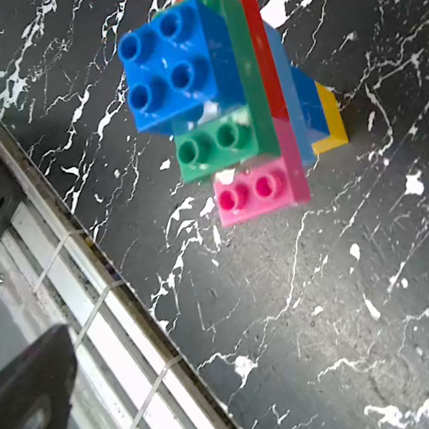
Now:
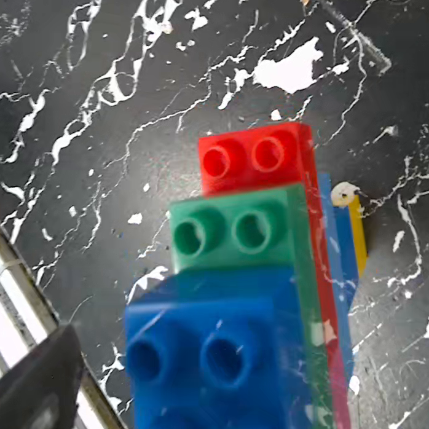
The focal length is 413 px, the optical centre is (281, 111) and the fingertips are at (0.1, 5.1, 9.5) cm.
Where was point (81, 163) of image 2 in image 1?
[120, 133]
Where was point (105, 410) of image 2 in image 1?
[156, 334]
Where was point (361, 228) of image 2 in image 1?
[340, 118]
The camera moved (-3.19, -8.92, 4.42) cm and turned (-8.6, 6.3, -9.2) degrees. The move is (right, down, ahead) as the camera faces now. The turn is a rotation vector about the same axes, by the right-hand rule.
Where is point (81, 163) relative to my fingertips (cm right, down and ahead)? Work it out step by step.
Same point in image 1: (120, 133)
Lens distortion: small
Without the rotation = (120, 133) rotated by (8.6, -6.3, 9.2) degrees = (67, 39)
Shift in y = 39 - 163 = -124 px
Pixels from centre = 39 - 111 = -72 px
Depth = (focal length × move down - pixels from centre × move ahead) / shift = (413 × (-8.92) - (-72) × 4.42) / (-124) = (-3683.96 - (-318.24)) / (-124) = -3365.72 / (-124) = 27.1 cm
Right of the camera ≈ -13.1 cm
Down from the camera ≈ 3.2 cm
Offset = (right, down, depth) - fingertips = (-13.1, 3.2, 27.1) - (0.1, 5.1, 9.5) = (-13.2, -1.9, 17.6) cm
Between the fingers? no
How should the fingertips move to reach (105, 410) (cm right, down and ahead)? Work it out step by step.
Same point in image 1: (156, 334)
Lens distortion: small
Without the rotation = (156, 334) rotated by (8.6, -6.3, 9.2) degrees = (85, 242)
Shift in y = 242 - 410 = -168 px
Pixels from centre = 242 - 111 = 131 px
Depth = (focal length × move down - pixels from centre × move ahead) / shift = (413 × (-8.92) - 131 × 4.42) / (-168) = (-3683.96 - 579.02) / (-168) = -4262.98 / (-168) = 25.4 cm
Right of the camera ≈ -10.8 cm
Down from the camera ≈ 17.2 cm
Offset = (right, down, depth) - fingertips = (-10.8, 17.2, 25.4) - (0.1, 5.1, 9.5) = (-10.9, 12.1, 15.9) cm
Between the fingers? no
